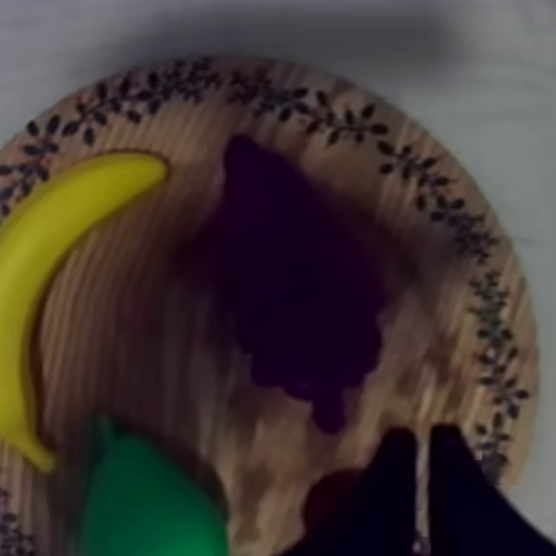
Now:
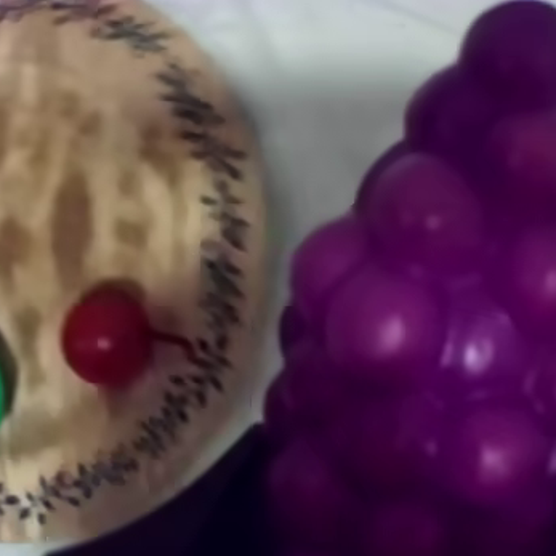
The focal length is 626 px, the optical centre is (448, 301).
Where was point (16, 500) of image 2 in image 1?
out of view
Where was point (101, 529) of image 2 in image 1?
out of view
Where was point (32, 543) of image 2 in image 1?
out of view
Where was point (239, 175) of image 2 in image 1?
[518, 417]
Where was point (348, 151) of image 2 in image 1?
out of view
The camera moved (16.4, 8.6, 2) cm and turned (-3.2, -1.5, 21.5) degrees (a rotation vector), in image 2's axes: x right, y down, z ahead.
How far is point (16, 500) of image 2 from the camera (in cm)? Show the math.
Same point in image 1: out of view, so can't triangulate
Estimated depth: about 25.4 cm
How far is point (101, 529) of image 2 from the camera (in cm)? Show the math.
Same point in image 1: out of view, so can't triangulate
Estimated depth: about 27.1 cm
